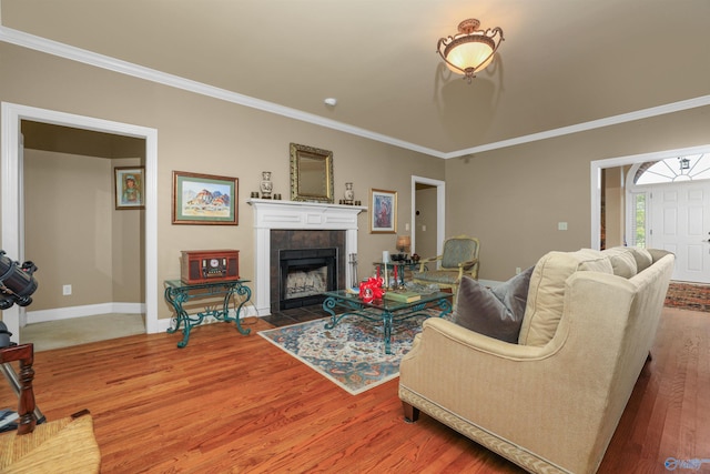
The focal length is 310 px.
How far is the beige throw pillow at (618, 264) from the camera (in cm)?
165.1
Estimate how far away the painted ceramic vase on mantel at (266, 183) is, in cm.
383.2
